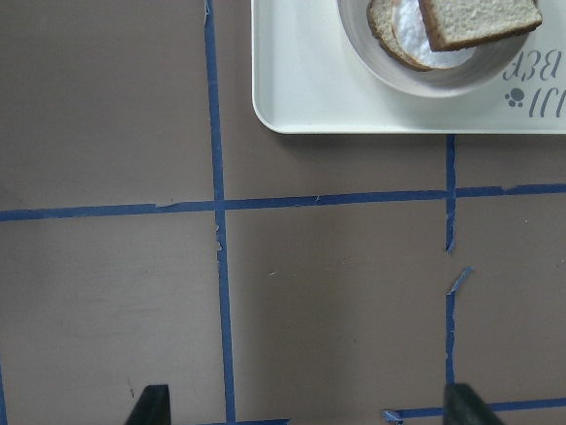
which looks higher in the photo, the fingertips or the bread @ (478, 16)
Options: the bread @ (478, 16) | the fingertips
the bread @ (478, 16)
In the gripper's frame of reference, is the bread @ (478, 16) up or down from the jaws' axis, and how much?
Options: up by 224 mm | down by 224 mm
up by 224 mm
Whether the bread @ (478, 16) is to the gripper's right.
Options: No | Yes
Yes
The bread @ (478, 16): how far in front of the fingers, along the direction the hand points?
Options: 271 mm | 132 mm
271 mm
